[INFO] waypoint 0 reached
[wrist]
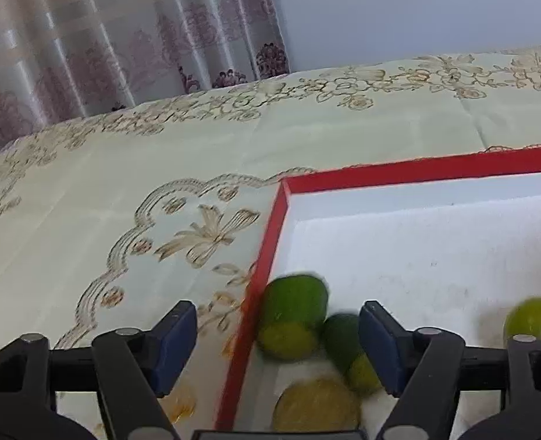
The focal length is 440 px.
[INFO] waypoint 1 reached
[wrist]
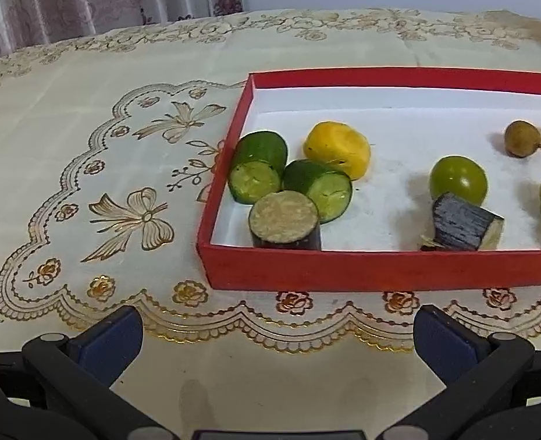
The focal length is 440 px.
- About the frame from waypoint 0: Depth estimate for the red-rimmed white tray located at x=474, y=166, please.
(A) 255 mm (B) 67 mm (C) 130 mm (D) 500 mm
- (A)
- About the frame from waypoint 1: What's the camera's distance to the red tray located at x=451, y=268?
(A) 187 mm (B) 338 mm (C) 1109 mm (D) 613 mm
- (A)
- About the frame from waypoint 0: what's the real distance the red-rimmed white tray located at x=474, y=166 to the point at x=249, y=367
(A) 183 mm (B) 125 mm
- (A)
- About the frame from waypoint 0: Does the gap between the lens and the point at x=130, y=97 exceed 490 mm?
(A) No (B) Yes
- (B)
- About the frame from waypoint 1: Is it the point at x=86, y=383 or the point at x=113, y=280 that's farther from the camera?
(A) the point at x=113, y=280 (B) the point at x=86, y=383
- (A)
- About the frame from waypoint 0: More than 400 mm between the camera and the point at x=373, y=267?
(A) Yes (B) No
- (B)
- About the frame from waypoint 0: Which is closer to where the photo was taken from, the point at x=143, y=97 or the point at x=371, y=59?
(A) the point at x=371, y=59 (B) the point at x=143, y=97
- (B)
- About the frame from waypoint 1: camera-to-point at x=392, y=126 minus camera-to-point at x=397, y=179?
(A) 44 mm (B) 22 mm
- (A)
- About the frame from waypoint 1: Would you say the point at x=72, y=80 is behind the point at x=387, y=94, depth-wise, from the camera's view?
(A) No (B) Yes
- (B)
